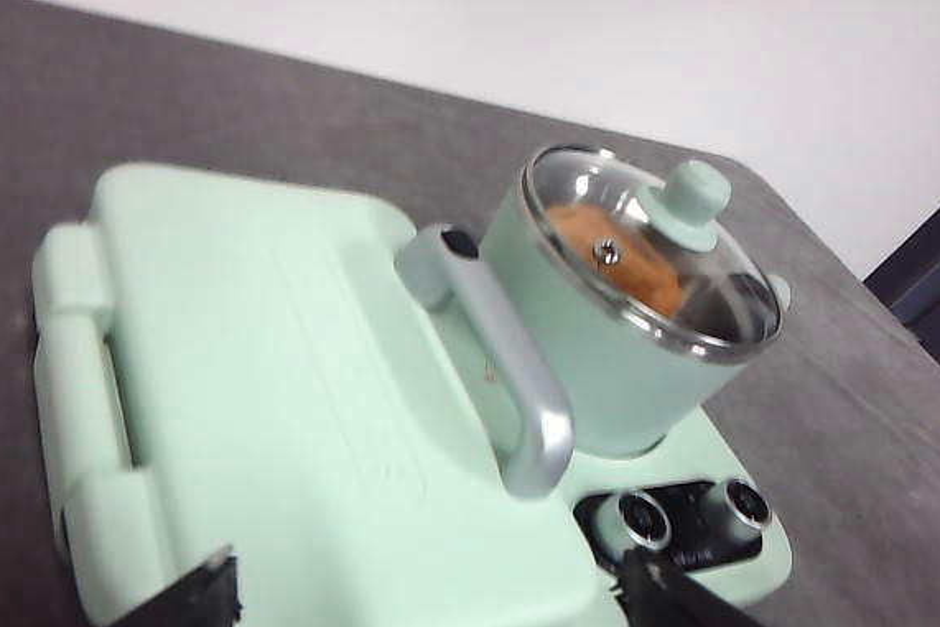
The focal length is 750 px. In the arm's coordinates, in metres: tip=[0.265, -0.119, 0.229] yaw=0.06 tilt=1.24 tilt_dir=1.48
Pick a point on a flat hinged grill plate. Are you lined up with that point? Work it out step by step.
Flat hinged grill plate: pixel (272, 427)
Going straight down, the gripper lands: below the image
Offset right in the image ≈ -0.020 m
Offset up in the image ≈ 0.128 m
Image right, in the arm's axes = (cos(yaw), sin(yaw)) = (cos(0.06), sin(0.06)) = (0.998, 0.060)
Image up, in the arm's axes = (-sin(yaw), cos(yaw)) = (-0.060, 0.998)
Move = offset right × image right + offset up × image up = -0.020 × (0.998, 0.060) + 0.128 × (-0.060, 0.998) = (-0.028, 0.127) m
Goal = tip + move = (0.265, -0.119) + (-0.028, 0.127) = (0.237, 0.008) m
Distance to move = √((-0.028)² + 0.127²) = 0.130 m
Lined up (within 0.02 m)? 0.130 ≥ 0.02, so no
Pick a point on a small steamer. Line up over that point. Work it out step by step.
Small steamer: pixel (600, 351)
Going straight down, the gripper lands: below the image
Offset right in the image ≈ 0.117 m
Offset up in the image ≈ 0.204 m
Image right, in the arm's axes = (cos(yaw), sin(yaw)) = (cos(0.06), sin(0.06)) = (0.998, 0.060)
Image up, in the arm's axes = (-sin(yaw), cos(yaw)) = (-0.060, 0.998)
Move = offset right × image right + offset up × image up = 0.117 × (0.998, 0.060) + 0.204 × (-0.060, 0.998) = (0.105, 0.211) m
Goal = tip + move = (0.265, -0.119) + (0.105, 0.211) = (0.370, 0.092) m
Distance to move = √(0.105² + 0.211²) = 0.236 m
Lined up already (within 0.02 m)? 0.236 ≥ 0.02, so no
